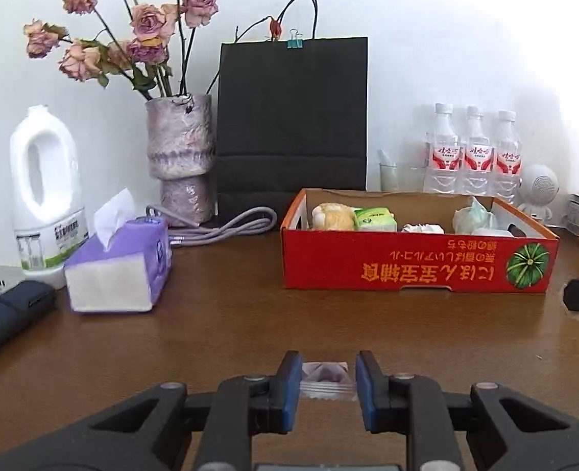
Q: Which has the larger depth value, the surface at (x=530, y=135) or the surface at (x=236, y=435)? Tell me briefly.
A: The surface at (x=530, y=135) sits farther back.
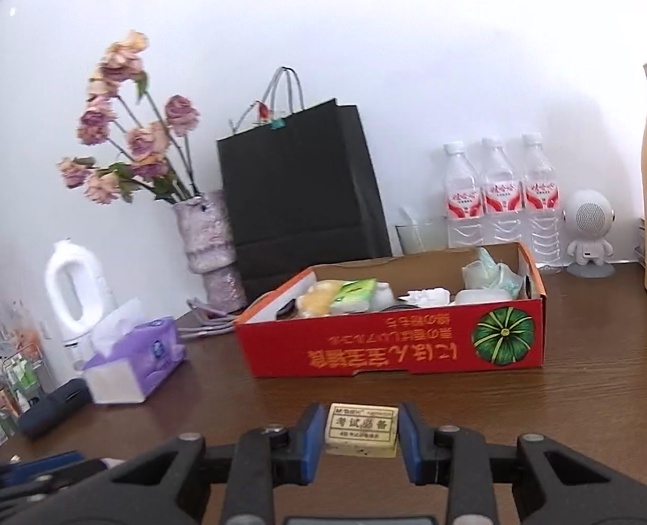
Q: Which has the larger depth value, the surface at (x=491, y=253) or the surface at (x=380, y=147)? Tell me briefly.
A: The surface at (x=380, y=147) sits farther back.
